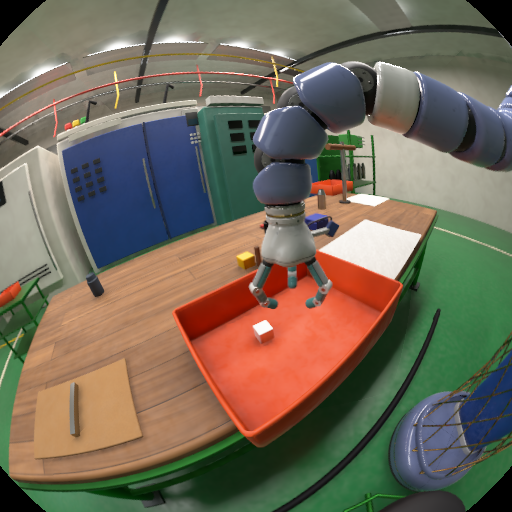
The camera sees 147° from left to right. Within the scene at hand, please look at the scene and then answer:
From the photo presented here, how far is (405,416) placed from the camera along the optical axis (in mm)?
580

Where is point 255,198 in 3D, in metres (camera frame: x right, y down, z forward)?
(-0.010, -1.136, 3.831)

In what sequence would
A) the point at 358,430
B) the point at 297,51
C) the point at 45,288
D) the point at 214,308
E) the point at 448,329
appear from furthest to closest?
the point at 297,51 → the point at 45,288 → the point at 448,329 → the point at 358,430 → the point at 214,308

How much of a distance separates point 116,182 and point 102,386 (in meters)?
3.425

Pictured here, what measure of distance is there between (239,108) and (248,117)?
31.5cm

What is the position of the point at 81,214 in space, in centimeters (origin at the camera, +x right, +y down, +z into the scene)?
(-297.6, -70.8, 243.3)

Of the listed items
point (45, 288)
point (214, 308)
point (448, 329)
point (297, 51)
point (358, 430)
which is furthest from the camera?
point (297, 51)

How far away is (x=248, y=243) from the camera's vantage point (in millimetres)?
1100

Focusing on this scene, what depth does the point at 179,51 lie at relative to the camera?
2208mm

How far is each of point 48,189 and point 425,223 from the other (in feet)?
15.193

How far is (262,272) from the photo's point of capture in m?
0.309

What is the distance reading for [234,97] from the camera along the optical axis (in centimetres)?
290.3

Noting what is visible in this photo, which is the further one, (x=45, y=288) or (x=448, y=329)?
(x=45, y=288)

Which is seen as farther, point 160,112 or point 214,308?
point 160,112

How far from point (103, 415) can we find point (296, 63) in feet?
20.439

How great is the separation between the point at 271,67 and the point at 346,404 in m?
6.540

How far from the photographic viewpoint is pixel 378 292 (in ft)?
1.564

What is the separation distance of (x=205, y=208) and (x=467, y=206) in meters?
6.318

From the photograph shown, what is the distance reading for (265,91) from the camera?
6.028m

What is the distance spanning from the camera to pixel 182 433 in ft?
0.913

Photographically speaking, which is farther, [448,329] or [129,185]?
[129,185]

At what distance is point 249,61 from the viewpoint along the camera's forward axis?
3214mm

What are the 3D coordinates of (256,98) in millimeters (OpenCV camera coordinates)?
(10, -3159, 3135)
